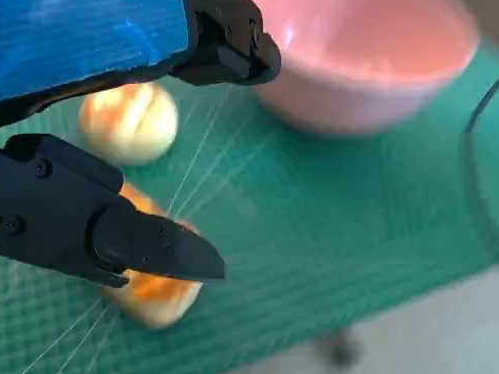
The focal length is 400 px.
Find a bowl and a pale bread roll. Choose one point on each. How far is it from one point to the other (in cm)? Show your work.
Bowl: pixel (373, 38), depth ≈ 39.7 cm
Pale bread roll: pixel (130, 122), depth ≈ 30.2 cm
Difference across the image ≈ 24.5 cm
Depth difference = 39.7 - 30.2 = 9.5 cm
Distance = √(difference across the image² + depth difference²) = √(24.5² + 9.5²) = 26.3 cm
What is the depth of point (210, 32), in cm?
13.1
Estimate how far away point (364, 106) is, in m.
0.295
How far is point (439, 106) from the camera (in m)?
0.406
